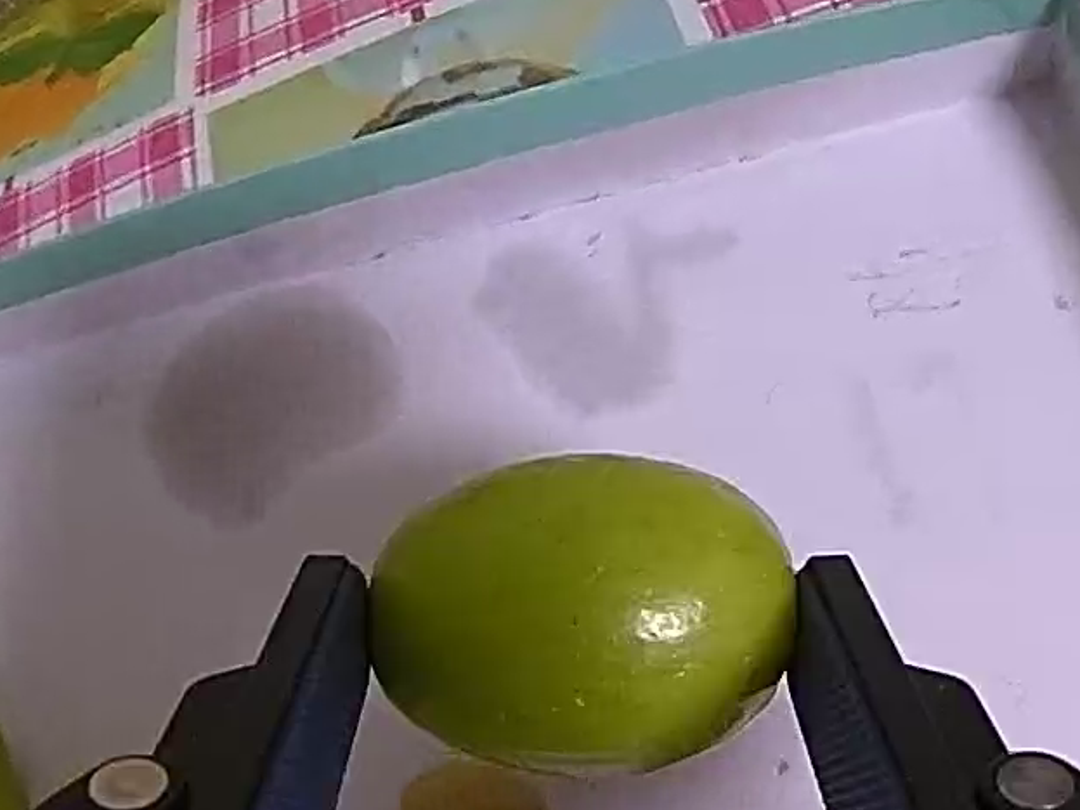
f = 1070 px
How far away does the green fruit at 567,607 sit from the point where this was shot, in centimetres?
The green fruit at 567,607 lies at roughly 10.4 centimeters from the camera.
What's the green fruit at 567,607's width, in centimetres?
The real-world width of the green fruit at 567,607 is close to 4.6 centimeters.
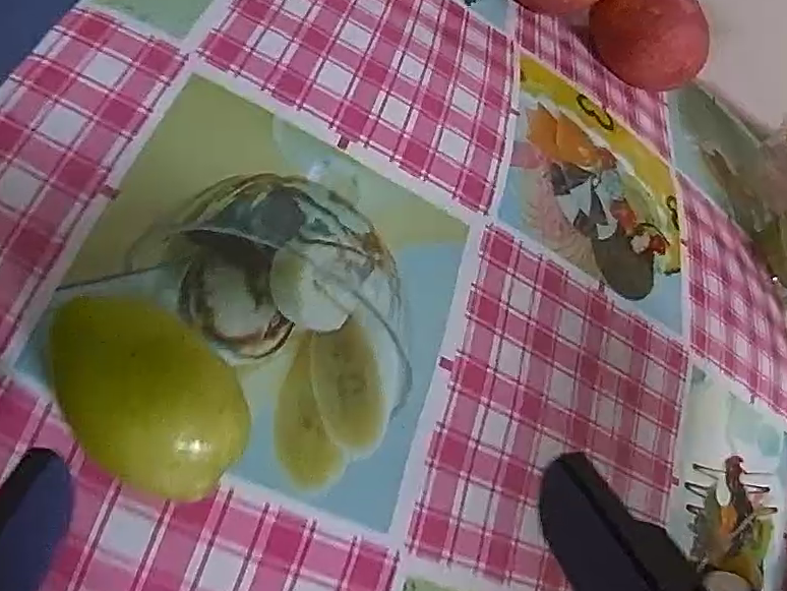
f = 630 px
How far away does the green fruit at 147,399 sit from the point where this was shot, in centimetres?
The green fruit at 147,399 lies at roughly 12.7 centimeters from the camera.
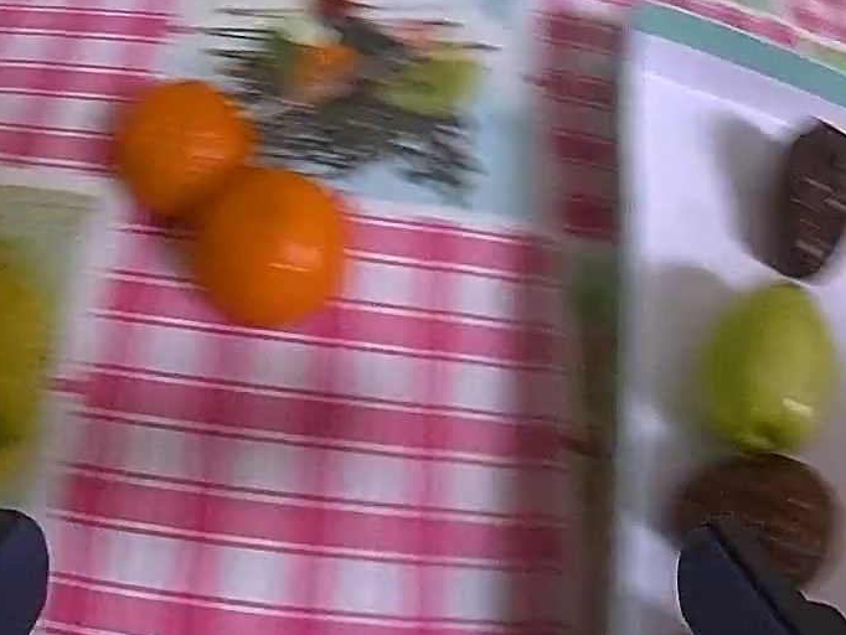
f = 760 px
How far away does the orange at 271,233 sit from the point where this was shot, in centimetres?
The orange at 271,233 lies at roughly 16.9 centimeters from the camera.
